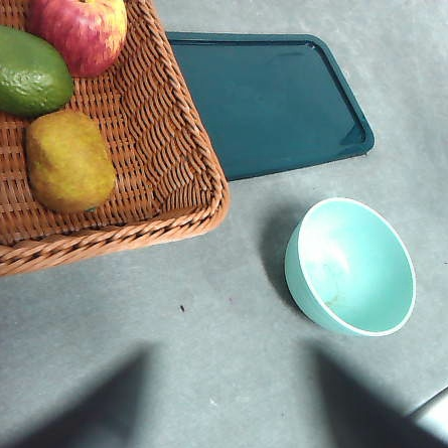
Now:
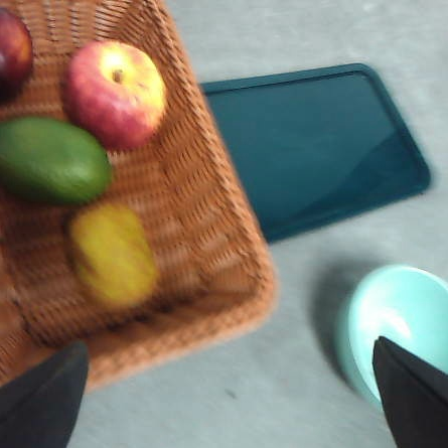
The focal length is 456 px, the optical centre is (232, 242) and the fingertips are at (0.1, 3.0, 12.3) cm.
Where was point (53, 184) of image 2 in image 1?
[15, 85]
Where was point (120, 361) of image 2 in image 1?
[73, 243]
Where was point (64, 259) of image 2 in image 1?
[22, 169]
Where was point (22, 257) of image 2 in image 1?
out of view
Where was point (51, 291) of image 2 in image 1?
[7, 196]
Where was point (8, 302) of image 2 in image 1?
out of view
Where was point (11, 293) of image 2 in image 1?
out of view
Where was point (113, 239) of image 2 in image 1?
[72, 138]
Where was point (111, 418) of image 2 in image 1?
[61, 318]
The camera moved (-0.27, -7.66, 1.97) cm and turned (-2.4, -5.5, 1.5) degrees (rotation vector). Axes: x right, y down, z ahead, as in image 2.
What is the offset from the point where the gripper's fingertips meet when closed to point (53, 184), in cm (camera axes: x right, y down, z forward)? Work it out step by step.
In image 1: (15, 85)
Lens distortion: small
Corrected for the turn = (15, 85) rotated by (2.4, 5.5, -1.5) degrees = (60, 75)
Parallax in y = 75 − 184 = -109 px
Pixels from centre = 75 − 242 = -167 px
Depth = (focal length × move down − pixels from centre × move ahead) ÷ parallax = (456 × (-7.66) − (-167) × 1.97) ÷ (-109) = (-3492.96 − (-328.99)) ÷ (-109) = -3163.97 ÷ (-109) = 29.0 cm
Right of the camera = (x − centre x) × depth ÷ focal length = (53 − 232) × 29.0 ÷ 456 = -11.4 cm
Down from the camera = (y − centre y) × depth ÷ focal length = (184 − 242) × 29.0 ÷ 456 = -3.7 cm
Offset = (right, down, depth) − fingertips = (-11.4, -3.7, 29.0) − (0.1, 3.0, 12.3) = (-11.5, -6.7, 16.7) cm
If I closed now, would that point be between the fingertips? no
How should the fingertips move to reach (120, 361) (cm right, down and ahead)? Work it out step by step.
In image 1: (73, 243)
Lens distortion: small
Corrected for the turn = (73, 243) rotated by (2.4, 5.5, -1.5) degrees = (120, 228)
Parallax in y = 228 − 361 = -133 px
Pixels from centre = 228 − 242 = -14 px
Depth = (focal length × move down − pixels from centre × move ahead) ÷ parallax = (456 × (-7.66) − (-14) × 1.97) ÷ (-133) = (-3492.96 − (-27.58)) ÷ (-133) = -3465.38 ÷ (-133) = 26.1 cm
Right of the camera = (x − centre x) × depth ÷ focal length = (120 − 232) × 26.1 ÷ 456 = -6.4 cm
Down from the camera = (y − centre y) × depth ÷ focal length = (361 − 242) × 26.1 ÷ 456 = 6.8 cm
Offset = (right, down, depth) − fingertips = (-6.4, 6.8, 26.1) − (0.1, 3.0, 12.3) = (-6.5, 3.8, 13.8) cm
If I closed now, would that point be between the fingertips? no
